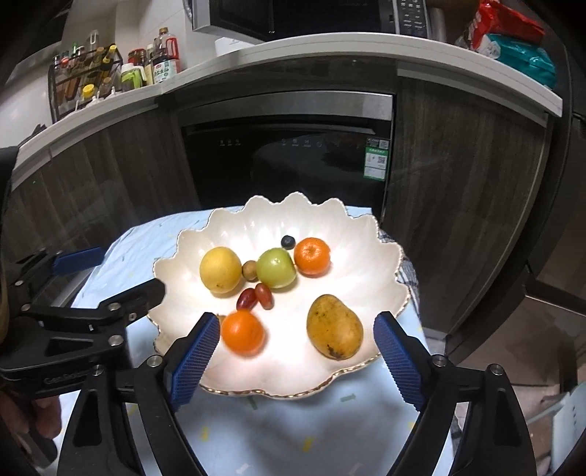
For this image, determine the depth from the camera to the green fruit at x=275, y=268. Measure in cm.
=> 25.5 cm.
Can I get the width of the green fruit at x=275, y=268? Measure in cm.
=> Looks like 4.5 cm.
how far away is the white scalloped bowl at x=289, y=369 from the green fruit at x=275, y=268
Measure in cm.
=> It's about 11.2 cm.
